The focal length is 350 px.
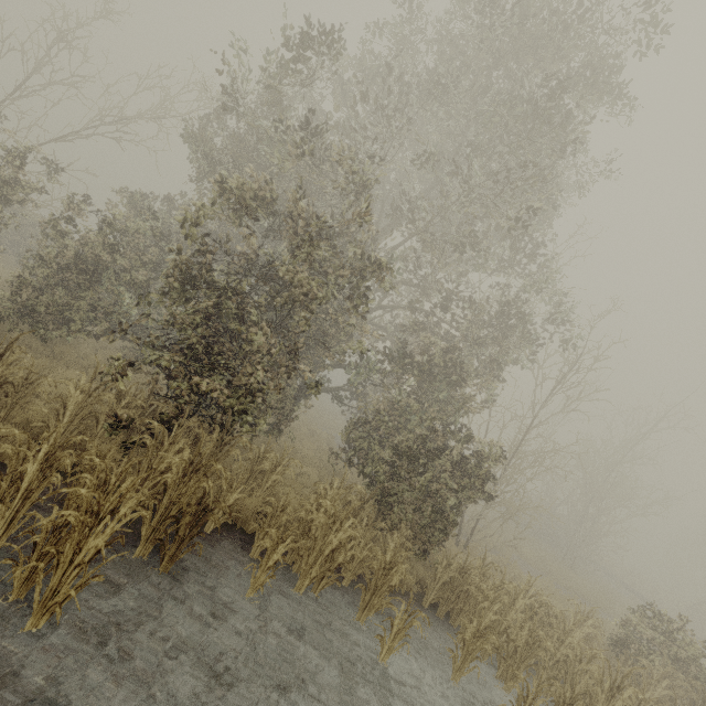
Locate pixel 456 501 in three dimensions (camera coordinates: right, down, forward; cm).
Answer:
(262, 377, 898)

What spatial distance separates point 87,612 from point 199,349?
4058mm

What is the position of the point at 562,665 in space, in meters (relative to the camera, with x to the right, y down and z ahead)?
(4.45, 6.66, 7.52)

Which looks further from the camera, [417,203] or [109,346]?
[109,346]

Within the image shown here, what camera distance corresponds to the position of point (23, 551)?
4438 mm

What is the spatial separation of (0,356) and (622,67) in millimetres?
16062

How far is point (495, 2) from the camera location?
9273mm

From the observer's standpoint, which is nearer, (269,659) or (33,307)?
(269,659)

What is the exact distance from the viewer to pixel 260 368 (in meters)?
7.00

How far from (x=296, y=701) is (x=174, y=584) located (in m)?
2.30

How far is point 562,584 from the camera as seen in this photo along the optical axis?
64.5 feet

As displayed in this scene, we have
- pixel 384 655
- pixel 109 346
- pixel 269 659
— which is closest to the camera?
pixel 269 659

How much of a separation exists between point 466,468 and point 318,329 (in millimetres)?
6013

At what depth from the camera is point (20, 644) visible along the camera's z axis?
3521 mm

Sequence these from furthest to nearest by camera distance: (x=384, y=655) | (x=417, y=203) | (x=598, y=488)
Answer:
(x=598, y=488) > (x=417, y=203) > (x=384, y=655)

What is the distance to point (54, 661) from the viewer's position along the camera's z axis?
355 centimetres

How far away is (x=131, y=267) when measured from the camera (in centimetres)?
1061

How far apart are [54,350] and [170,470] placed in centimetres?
676

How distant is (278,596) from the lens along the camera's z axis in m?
6.24

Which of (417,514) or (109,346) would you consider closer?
(417,514)

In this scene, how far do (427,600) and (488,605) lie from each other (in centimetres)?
173

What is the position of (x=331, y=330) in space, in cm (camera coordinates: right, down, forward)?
(-72, -75, 1174)

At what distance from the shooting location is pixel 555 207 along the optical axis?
1095cm
